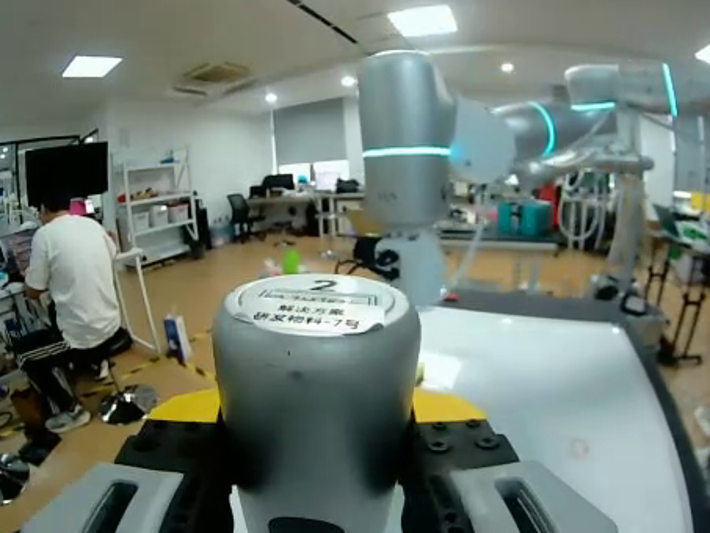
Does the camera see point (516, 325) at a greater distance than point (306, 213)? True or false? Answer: False
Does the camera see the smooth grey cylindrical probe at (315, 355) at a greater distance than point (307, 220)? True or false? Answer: False
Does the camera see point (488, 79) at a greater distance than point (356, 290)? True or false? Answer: True
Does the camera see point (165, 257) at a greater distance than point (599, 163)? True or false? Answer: True
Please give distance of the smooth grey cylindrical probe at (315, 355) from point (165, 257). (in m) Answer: 5.05
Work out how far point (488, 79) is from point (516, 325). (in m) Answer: 4.90
